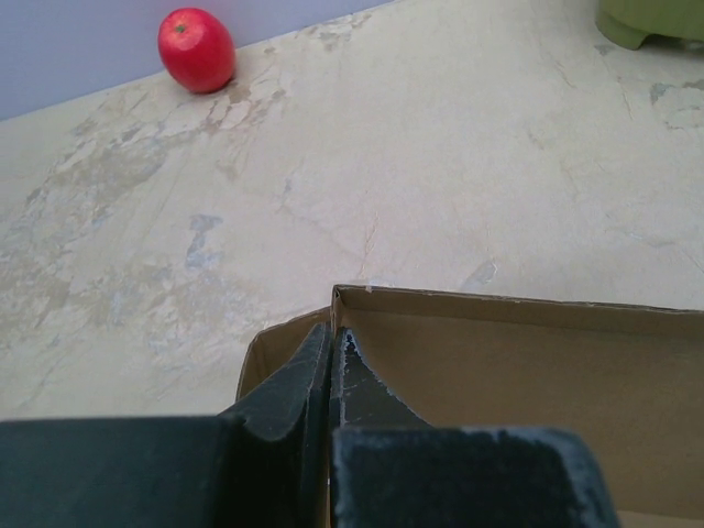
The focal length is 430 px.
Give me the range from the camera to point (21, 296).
378 mm.
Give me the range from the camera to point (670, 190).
329 mm.
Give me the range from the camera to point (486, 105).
400 mm.
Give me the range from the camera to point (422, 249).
338 mm.
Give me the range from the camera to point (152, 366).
326 mm.
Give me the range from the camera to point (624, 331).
162 mm.
